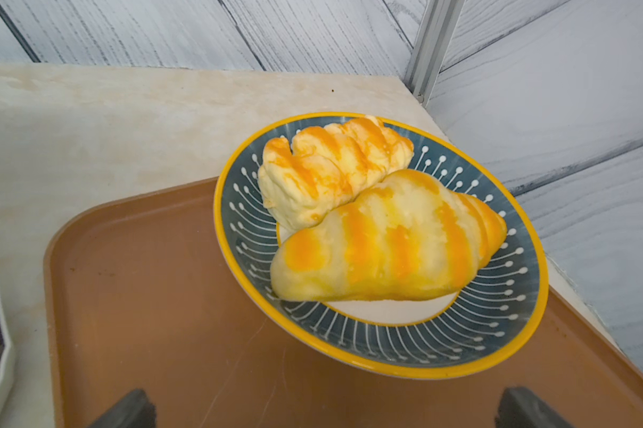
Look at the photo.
| the plate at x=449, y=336 left/right of gripper | Right. |
| the brown tray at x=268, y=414 left/right of gripper | Left. |
| forward gap from the gripper tips along the approach axis to the plate | 0.070 m. |
| the brown tray up/down from approach axis (gripper frame) | Down by 0.068 m. |
